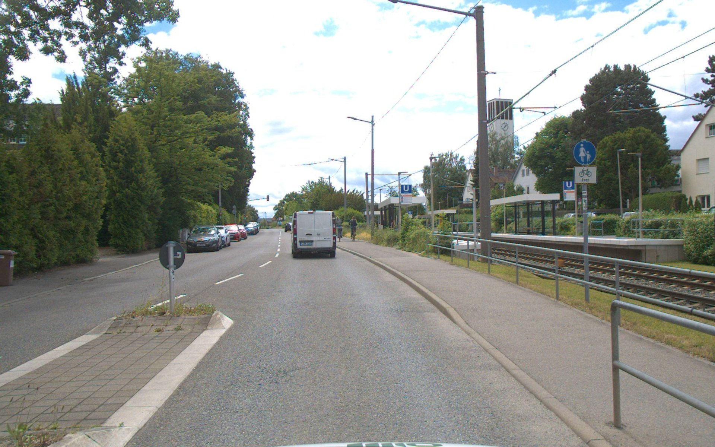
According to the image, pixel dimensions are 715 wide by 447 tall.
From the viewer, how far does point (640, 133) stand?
54491 mm

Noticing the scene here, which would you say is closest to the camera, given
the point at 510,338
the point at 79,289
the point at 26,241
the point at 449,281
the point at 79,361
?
the point at 79,361

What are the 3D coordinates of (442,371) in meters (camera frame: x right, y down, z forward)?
(0.82, 1.50, 6.25)

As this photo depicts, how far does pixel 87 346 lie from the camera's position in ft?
24.5

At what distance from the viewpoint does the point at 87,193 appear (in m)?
23.5

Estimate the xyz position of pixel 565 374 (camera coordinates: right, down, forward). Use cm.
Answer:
(198, 144, 588)

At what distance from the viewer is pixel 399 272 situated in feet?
54.0

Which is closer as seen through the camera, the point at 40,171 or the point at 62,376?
the point at 62,376

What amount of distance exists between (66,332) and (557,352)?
6746 mm

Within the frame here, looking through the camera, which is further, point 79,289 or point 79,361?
point 79,289

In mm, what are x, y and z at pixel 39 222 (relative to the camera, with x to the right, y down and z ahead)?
(-10556, 95, 19582)

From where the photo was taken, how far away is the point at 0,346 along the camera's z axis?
7831 mm

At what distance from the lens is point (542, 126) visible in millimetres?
74403

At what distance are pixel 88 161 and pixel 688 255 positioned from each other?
25.7 meters

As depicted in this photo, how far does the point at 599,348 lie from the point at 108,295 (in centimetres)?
1093

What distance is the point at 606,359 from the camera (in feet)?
21.4

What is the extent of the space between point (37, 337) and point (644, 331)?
846cm

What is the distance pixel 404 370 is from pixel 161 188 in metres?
37.8

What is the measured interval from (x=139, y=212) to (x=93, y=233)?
7.64m

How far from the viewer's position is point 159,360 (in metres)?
6.59

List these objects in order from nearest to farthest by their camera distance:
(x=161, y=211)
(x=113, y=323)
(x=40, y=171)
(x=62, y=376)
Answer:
(x=62, y=376) → (x=113, y=323) → (x=40, y=171) → (x=161, y=211)

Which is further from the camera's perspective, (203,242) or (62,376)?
(203,242)

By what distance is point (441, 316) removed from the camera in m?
9.72
